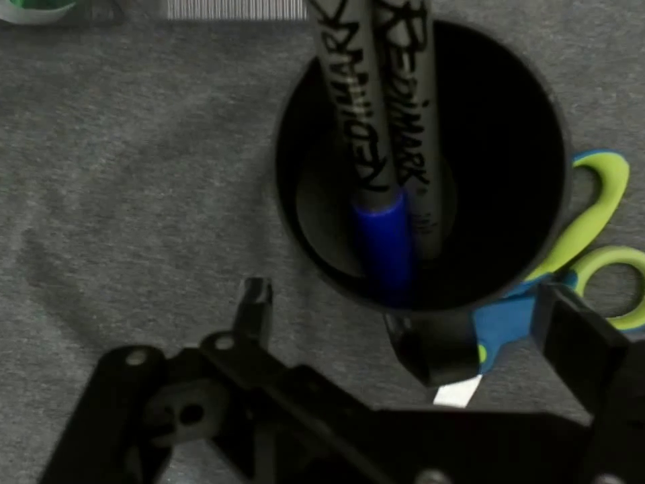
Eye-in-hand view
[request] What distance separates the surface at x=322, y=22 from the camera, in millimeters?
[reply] 118
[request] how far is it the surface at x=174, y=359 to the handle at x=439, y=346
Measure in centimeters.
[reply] 9.8
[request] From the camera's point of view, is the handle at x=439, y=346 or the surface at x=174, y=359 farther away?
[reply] handle at x=439, y=346
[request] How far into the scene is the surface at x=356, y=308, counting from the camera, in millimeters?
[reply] 236
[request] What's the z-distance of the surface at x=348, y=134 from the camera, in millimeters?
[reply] 142
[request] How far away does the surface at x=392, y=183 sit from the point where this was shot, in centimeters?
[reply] 15.9
